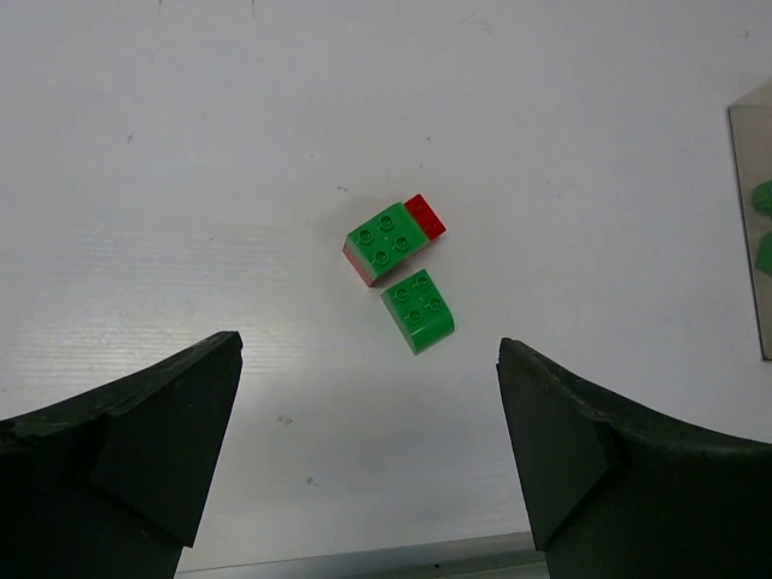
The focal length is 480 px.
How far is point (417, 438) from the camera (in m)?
0.312
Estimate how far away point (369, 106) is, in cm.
34.7
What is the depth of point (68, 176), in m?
0.299
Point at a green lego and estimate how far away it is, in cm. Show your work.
Location: (419, 310)
Edge pixels: (402, 281), (437, 340)
Span in the image = √((437 - 402)² + (340 - 281)²) = 69 px
Real span ≈ 4.5 cm
Distance = focal length · real span / span in the image = 480 · 4.5 / 69 = 31.3 cm
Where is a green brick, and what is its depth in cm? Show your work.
Location: (390, 238)
Edge pixels: (359, 260), (414, 219)
Span in the image = √((414 - 359)² + (260 - 219)²) = 69 px
Real span ≈ 4.5 cm
Distance = focal length · real span / span in the image = 480 · 4.5 / 69 = 31.3 cm
